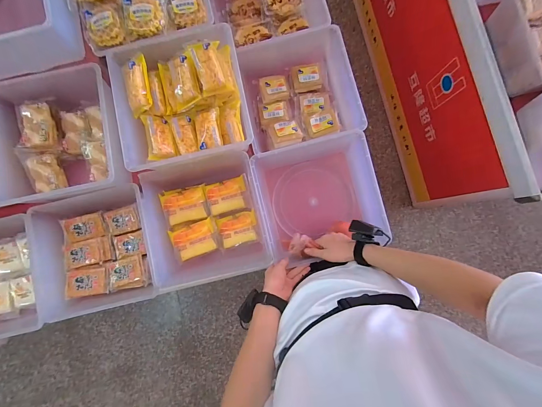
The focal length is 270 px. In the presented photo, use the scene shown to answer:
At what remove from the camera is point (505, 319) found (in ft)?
0.896

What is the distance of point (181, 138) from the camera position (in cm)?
66.9

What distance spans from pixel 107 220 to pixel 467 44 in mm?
1272

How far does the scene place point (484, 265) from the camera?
143.5cm

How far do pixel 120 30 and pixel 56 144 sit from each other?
0.332m

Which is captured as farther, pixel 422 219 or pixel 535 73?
pixel 422 219

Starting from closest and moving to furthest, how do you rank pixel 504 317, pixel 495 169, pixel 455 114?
pixel 504 317
pixel 495 169
pixel 455 114

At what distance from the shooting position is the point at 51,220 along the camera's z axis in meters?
0.725

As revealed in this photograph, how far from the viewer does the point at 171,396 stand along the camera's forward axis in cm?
141.5

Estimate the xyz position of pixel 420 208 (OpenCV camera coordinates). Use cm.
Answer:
(81.9, 2.8, 146.0)

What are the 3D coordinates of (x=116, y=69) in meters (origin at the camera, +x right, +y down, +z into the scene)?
(-0.368, -0.320, 0.637)

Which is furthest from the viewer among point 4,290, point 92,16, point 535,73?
point 4,290

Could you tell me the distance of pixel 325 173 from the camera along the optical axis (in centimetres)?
80.3

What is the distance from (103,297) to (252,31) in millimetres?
871

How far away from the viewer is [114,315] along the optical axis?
1.452 meters

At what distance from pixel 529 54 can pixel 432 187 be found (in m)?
0.661

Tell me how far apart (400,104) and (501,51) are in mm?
579

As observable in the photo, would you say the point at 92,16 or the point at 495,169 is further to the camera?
the point at 495,169

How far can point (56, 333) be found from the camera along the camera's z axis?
1457 mm

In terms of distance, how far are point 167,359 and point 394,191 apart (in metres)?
1.548

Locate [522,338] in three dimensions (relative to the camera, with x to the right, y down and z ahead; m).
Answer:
(0.237, 0.127, 0.251)

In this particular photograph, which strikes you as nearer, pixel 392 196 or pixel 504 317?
pixel 504 317

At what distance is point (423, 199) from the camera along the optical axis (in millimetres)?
1368
